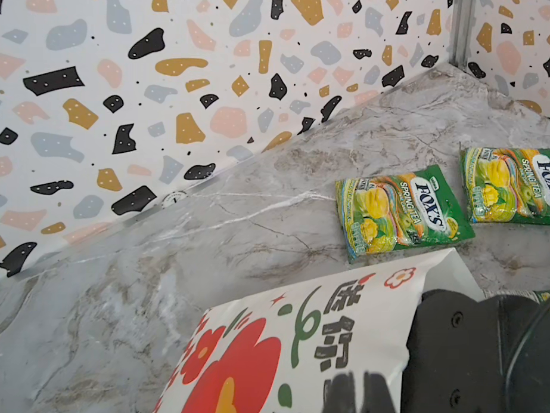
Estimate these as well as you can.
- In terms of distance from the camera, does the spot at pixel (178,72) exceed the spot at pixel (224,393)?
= yes
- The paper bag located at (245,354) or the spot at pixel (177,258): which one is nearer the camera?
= paper bag located at (245,354)
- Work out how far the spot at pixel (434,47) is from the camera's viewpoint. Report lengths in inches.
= 29.8
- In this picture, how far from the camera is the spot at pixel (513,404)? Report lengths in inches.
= 4.4
